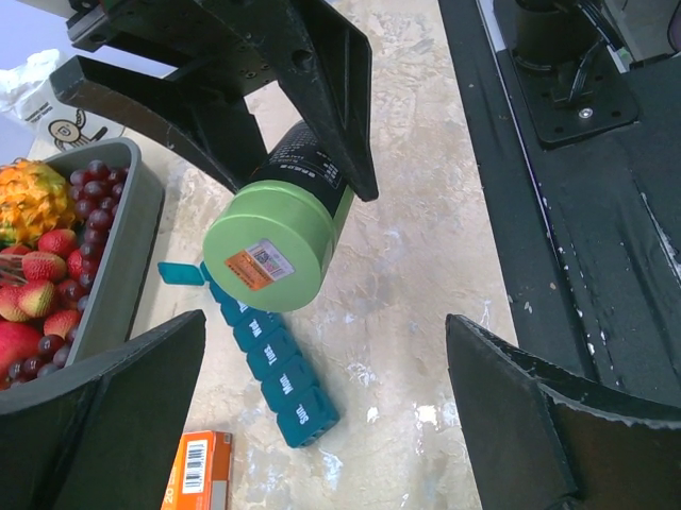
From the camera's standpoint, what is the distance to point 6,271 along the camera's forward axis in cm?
43.6

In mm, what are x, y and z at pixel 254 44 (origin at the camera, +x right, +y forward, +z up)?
(-33, 146, 76)

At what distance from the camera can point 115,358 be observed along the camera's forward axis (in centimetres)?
10.1

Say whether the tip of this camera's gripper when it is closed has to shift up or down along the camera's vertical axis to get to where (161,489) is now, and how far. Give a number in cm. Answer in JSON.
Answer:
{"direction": "down", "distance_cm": 3.9}

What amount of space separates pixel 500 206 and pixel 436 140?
94mm

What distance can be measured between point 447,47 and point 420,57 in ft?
0.09

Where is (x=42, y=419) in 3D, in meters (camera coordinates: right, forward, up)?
(-0.051, 0.068, -0.027)

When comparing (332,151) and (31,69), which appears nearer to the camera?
(332,151)

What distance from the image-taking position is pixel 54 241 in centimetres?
45.5

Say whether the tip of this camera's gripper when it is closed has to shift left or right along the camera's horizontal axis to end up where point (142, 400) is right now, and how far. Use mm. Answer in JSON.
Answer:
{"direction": "left", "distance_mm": 42}

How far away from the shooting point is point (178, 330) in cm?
12.5

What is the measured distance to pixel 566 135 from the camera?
322mm

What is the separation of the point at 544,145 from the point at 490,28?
172mm

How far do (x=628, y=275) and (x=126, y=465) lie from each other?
29.5 cm

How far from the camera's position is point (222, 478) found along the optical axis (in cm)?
31.1

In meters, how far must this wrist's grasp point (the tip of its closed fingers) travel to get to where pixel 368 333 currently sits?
0.18

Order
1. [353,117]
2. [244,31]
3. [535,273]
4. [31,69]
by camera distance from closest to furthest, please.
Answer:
[244,31] < [353,117] < [535,273] < [31,69]

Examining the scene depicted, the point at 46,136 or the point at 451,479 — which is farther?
the point at 46,136

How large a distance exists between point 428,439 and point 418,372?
4.5 centimetres

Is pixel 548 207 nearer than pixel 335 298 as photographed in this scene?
Yes

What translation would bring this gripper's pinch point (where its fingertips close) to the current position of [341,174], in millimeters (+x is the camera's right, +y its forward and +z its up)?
(5, 45, 63)

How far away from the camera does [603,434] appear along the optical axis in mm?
60

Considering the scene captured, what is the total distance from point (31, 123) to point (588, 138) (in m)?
0.65

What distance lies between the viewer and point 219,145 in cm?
20.4

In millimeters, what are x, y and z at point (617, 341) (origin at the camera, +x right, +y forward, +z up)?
(169, 256, -52)

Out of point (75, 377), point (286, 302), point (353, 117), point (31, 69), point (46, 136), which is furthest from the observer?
point (46, 136)

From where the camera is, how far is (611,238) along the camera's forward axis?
0.28m
